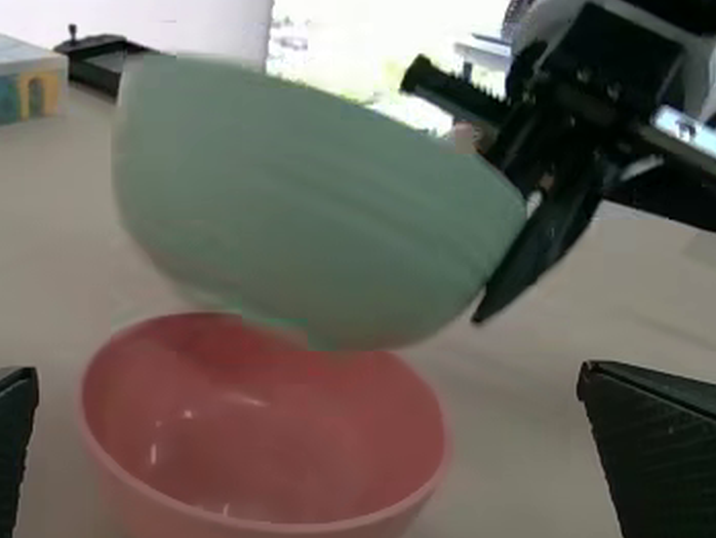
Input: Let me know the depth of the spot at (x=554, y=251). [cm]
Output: 26.3 centimetres
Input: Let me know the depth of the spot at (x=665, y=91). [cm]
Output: 25.5 centimetres
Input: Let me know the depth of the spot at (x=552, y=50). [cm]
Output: 26.2 centimetres
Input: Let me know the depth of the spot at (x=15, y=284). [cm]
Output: 42.1 centimetres
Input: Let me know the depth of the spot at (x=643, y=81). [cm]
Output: 25.1 centimetres
